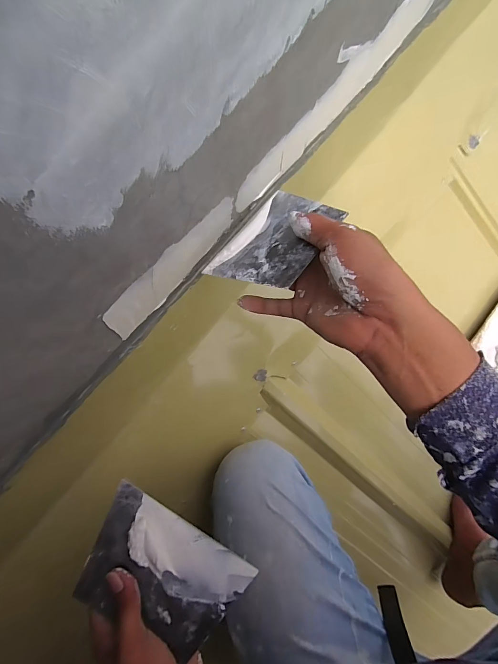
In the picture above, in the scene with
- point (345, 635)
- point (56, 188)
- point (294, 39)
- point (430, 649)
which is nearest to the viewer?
point (56, 188)

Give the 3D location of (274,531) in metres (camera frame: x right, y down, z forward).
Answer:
(0.030, 0.237, 0.391)

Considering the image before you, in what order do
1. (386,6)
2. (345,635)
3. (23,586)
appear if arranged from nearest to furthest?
(386,6) → (345,635) → (23,586)

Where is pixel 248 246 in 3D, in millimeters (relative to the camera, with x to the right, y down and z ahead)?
(0, -75, 288)

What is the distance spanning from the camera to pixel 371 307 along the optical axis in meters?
0.21

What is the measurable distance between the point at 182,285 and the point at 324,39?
229mm

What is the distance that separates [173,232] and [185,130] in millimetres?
82

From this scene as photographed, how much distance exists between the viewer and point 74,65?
0.11 metres

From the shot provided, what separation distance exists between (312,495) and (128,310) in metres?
0.35

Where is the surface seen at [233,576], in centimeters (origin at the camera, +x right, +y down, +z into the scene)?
(-1.4, 22.4, 30.1)

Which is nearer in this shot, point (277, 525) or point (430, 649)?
point (277, 525)

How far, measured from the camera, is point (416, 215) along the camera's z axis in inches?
23.24

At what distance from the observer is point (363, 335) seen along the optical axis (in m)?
0.22

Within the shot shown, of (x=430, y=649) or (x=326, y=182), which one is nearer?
(x=326, y=182)

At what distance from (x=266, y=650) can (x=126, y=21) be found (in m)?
0.52

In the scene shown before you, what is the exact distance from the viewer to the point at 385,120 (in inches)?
20.53

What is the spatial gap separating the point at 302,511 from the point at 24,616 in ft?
1.44

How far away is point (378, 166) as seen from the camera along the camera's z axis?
535 millimetres

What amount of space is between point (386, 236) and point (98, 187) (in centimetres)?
52.2

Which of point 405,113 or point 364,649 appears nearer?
point 364,649

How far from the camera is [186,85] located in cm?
15.6

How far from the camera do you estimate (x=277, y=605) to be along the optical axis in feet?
1.19

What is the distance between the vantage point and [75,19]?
0.10 metres
